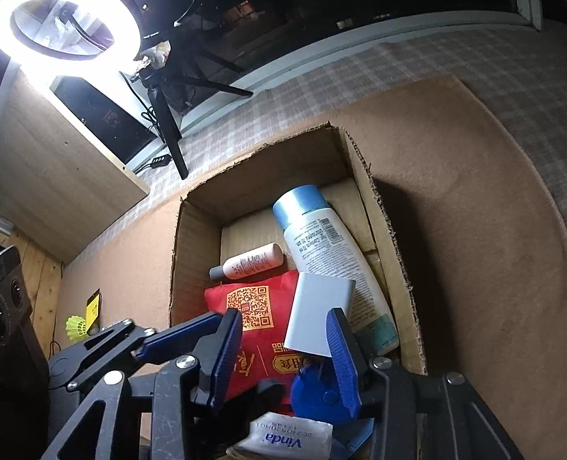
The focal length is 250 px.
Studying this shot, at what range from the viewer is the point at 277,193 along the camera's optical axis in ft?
0.782

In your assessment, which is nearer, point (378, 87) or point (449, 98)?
point (449, 98)

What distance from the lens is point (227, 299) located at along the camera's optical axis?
0.177 m

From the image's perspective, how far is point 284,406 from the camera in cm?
13.0

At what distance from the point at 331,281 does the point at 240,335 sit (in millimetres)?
58

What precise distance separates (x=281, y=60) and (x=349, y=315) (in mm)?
431

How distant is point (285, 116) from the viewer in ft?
1.050

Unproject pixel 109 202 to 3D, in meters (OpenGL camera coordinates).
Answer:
(-0.360, 0.065, -0.430)

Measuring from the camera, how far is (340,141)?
187mm

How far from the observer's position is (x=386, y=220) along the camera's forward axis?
0.413 feet

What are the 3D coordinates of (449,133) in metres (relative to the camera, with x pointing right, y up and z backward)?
(0.160, 0.097, -0.191)

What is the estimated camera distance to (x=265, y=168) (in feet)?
0.706

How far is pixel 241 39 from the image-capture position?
34.3cm

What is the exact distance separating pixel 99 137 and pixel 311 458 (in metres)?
0.653

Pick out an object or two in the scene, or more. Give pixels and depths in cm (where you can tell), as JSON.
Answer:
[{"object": "yellow shuttlecock", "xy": [77, 328], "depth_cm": 32.7}, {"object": "wooden cabinet", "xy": [58, 180]}, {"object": "brown mat", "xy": [486, 212], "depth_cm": 15.0}, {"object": "cardboard box", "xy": [195, 249], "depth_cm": 22.4}, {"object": "small pink bottle", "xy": [250, 265], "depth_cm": 20.4}, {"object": "Vinda tissue pack", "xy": [286, 440], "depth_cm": 9.1}]

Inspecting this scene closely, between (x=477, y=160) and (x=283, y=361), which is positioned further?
(x=477, y=160)

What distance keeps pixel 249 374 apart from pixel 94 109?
556mm

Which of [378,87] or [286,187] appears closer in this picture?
[286,187]
